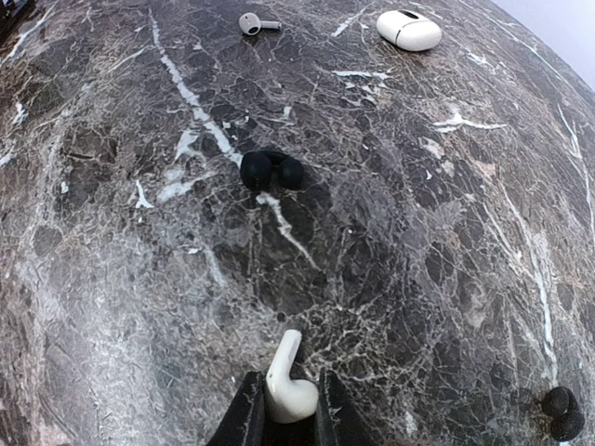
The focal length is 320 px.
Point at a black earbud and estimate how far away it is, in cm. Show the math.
Pixel: (257, 167)
Edge pixels: (240, 171), (303, 168)
Size in the image = sqrt((303 - 240)^2 + (171 - 168)^2) = 63 px
True size ≈ 2.7 cm
Distance = focal length * true size / size in the image = 320 * 2.7 / 63 = 13.7 cm
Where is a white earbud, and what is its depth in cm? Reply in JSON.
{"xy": [292, 399], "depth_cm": 8.1}
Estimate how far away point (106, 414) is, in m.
0.086
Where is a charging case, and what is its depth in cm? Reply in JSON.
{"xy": [407, 30], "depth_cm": 19.7}
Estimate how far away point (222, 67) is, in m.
0.182
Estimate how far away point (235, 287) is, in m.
0.115
